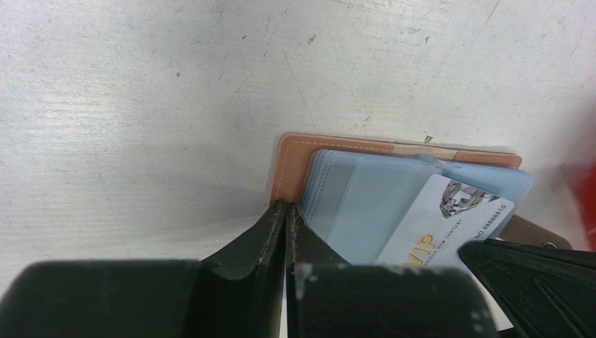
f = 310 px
how far the white VIP card from gripper fingers
I need it in inches. Tell me briefly. The distance separating the white VIP card from the fingertips is 3.8 inches.
